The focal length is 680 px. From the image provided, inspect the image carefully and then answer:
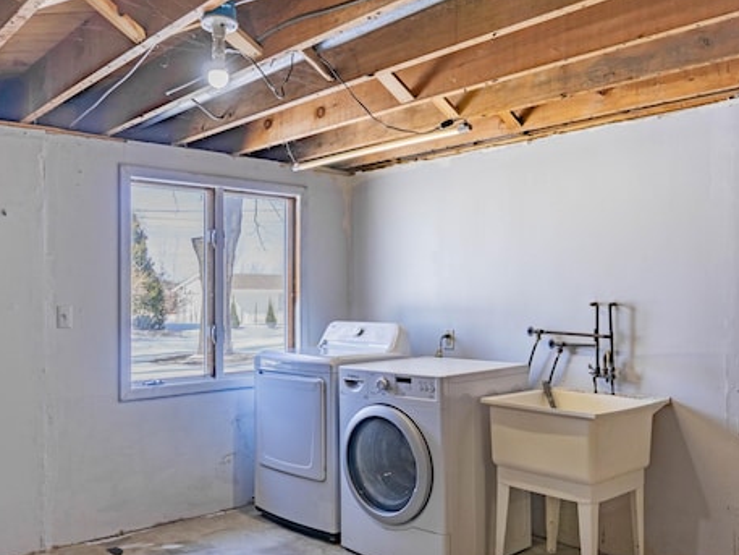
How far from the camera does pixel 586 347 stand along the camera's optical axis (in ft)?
11.4

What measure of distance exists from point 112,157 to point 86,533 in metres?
1.96

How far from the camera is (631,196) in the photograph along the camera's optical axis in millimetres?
3365

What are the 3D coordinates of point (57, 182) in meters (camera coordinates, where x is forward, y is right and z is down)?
(3.35, -1.57, -0.48)

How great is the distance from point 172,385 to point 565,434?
2105 millimetres

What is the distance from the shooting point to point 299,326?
440 centimetres

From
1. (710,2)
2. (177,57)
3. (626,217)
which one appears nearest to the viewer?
(710,2)

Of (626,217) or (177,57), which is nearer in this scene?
(177,57)

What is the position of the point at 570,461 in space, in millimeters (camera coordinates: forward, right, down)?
(2819, 819, 757)

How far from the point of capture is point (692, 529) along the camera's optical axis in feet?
10.2

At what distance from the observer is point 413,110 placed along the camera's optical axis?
11.5ft

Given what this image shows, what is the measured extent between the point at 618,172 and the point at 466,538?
189cm

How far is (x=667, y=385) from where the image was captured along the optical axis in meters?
3.22

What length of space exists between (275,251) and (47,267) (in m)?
1.48

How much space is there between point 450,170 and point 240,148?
4.13ft

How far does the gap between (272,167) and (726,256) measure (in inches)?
100

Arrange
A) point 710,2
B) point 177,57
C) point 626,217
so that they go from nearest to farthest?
1. point 710,2
2. point 177,57
3. point 626,217

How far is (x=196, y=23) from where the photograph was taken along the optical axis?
7.23 feet

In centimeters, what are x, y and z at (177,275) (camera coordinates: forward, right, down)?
(385, -111, -1)

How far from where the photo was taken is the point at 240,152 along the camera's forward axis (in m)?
4.00

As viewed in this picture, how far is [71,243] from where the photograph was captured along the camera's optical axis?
11.1ft

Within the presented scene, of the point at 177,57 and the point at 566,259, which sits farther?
the point at 566,259
